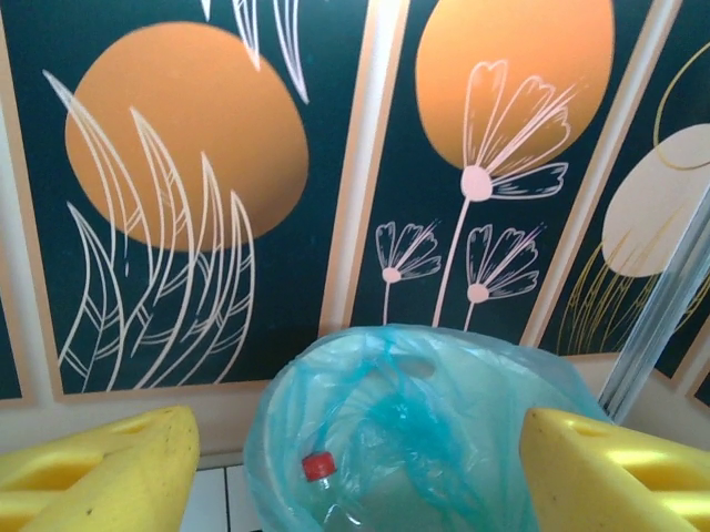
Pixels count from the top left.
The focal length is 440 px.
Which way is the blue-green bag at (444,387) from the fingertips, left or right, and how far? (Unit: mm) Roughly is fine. 89 millimetres right.
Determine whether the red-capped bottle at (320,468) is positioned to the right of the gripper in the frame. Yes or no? No.
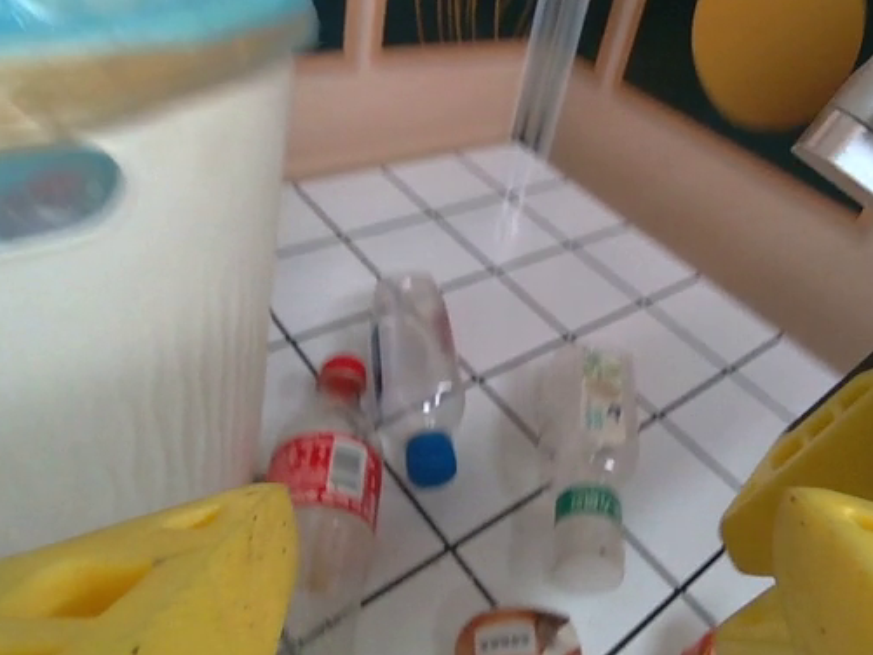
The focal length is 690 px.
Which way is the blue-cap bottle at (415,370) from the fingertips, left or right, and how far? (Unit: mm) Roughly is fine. 73 millimetres left.
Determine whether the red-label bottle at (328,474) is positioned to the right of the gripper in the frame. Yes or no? No.
